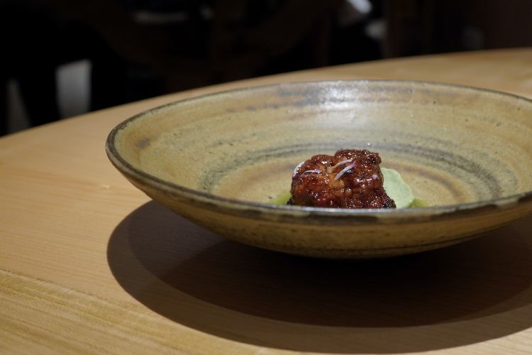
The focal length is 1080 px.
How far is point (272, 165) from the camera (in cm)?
67.2
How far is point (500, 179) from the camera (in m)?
0.615
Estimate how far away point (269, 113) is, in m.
0.703
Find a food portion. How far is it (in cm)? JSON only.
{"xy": [340, 182], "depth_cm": 57.6}
